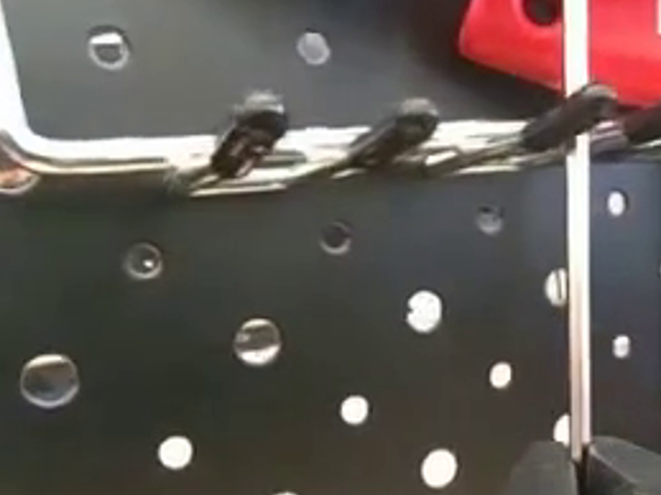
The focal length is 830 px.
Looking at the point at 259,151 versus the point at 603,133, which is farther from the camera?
the point at 603,133

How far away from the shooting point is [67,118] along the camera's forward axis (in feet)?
0.350

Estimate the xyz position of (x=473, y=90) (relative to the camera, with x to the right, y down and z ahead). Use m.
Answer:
(0.022, -0.024, 0.126)

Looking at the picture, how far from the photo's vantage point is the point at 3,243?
10.6 cm

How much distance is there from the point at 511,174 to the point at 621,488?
2.43 inches

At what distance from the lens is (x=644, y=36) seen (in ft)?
0.370

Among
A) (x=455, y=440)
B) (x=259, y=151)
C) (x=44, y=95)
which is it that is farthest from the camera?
(x=455, y=440)

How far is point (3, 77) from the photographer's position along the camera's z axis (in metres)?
0.097

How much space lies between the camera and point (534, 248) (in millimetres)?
132

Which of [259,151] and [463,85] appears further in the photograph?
[463,85]

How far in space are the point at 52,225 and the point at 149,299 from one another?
0.014 m

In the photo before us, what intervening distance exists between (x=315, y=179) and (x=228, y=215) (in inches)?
0.49

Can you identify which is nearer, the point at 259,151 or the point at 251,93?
the point at 259,151

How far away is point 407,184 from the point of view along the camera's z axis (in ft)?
0.405

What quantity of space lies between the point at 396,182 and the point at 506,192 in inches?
0.75

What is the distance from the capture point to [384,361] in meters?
0.124

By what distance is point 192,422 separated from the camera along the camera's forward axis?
0.114 m

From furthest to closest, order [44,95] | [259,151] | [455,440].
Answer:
[455,440] > [44,95] > [259,151]

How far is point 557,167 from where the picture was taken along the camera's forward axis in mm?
133

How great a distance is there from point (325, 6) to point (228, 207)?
3.0cm

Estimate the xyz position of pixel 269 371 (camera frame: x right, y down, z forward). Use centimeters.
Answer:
(-0.8, 1.7, 11.8)

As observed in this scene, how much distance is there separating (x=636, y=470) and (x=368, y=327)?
0.048m

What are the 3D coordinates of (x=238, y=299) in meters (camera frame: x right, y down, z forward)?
(-0.012, 0.007, 0.116)
